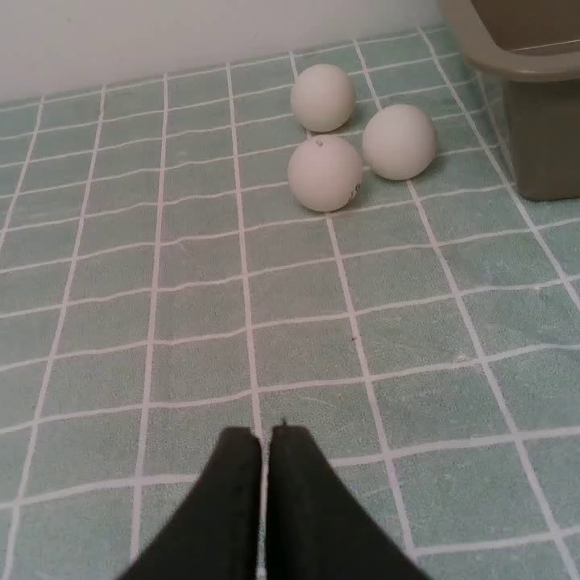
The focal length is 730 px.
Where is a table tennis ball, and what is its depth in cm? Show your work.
Location: (400, 138)
Edges: (367, 160), (432, 123)
Apparent size = √((432 − 367)² + (160 − 123)²) = 75 px
Actual size ≈ 3.9 cm
Distance from the camera = focal length × actual size / apparent size = 730 × 3.9 / 75 = 38.0 cm
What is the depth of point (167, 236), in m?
0.398
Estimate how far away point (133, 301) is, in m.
0.361
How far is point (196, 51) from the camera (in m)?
0.553
